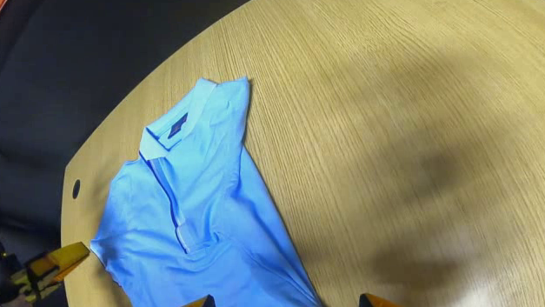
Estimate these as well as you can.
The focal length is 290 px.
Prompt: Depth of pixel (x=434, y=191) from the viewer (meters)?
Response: Pixel (x=434, y=191) has a depth from the camera of 0.178 meters.

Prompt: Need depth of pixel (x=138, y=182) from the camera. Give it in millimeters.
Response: Pixel (x=138, y=182) is at a depth of 386 millimeters.

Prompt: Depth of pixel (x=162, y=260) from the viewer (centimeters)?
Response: Pixel (x=162, y=260) lies at roughly 29.7 centimeters from the camera.

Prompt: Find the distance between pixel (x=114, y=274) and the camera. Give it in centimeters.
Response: The depth of pixel (x=114, y=274) is 35.0 centimeters.

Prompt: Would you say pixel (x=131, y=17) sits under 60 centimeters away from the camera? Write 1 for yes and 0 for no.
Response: 1

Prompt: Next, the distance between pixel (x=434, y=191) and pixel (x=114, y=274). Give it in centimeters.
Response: The 3D distance between pixel (x=434, y=191) and pixel (x=114, y=274) comes to 44.9 centimeters.

